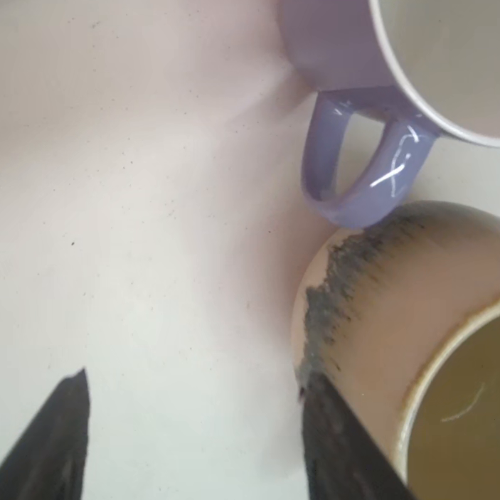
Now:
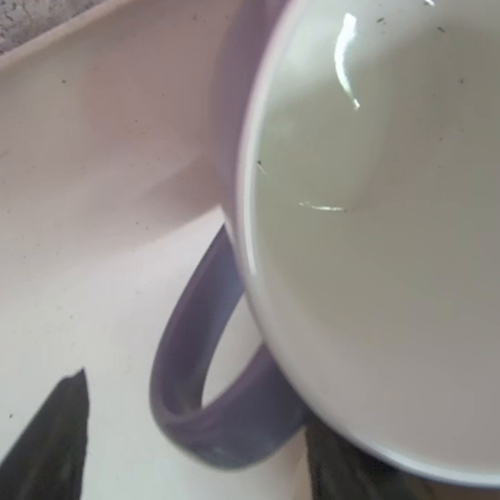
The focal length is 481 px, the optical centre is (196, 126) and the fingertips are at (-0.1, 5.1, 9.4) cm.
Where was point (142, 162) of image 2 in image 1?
[198, 44]
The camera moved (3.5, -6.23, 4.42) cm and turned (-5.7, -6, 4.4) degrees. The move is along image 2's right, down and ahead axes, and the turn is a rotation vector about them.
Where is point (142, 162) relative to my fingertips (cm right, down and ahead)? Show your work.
Same point in image 1: (198, 44)
Lens distortion: small
With the camera's turn undone = (198, 44) rotated by (5.7, 6, -4.4) degrees = (241, -9)
Parallax in y = -9 - 162 = -171 px
Pixels from centre = -9 - 126 = -135 px
Depth = (focal length * move down - pixels from centre * move ahead) / parallax = (481 * (-6.23) - (-135) * 4.42) / (-171) = (-2996.63 - (-596.7)) / (-171) = -2399.93 / (-171) = 14.0 cm
Right of the camera = (x - centre x) * depth / focal length = (142 - 196) * 14.0 / 481 = -1.6 cm
Down from the camera = (y - centre y) * depth / focal length = (162 - 126) * 14.0 / 481 = 1.0 cm
From the fingertips = (right, down, depth) - fingertips = (-1.6, 1.0, 14.0) - (-0.1, 5.1, 9.4) = (-1.5, -4.1, 4.6) cm
Between the fingers? no
